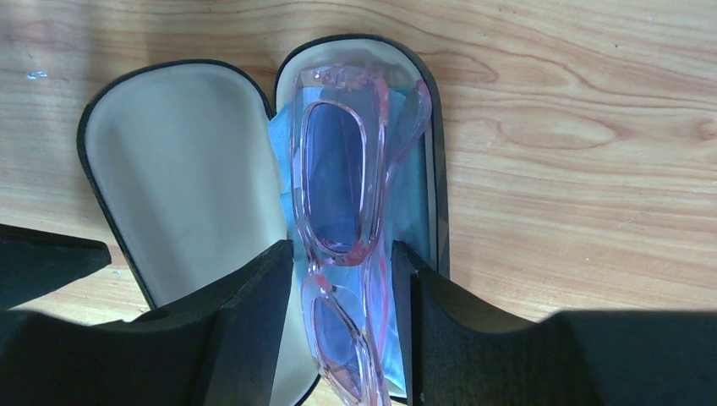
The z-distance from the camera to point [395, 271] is 13 cm.
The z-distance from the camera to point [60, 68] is 14 cm.
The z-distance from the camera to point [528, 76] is 13 cm.
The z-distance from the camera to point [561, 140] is 14 cm.
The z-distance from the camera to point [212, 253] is 13 cm.
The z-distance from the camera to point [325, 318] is 14 cm.
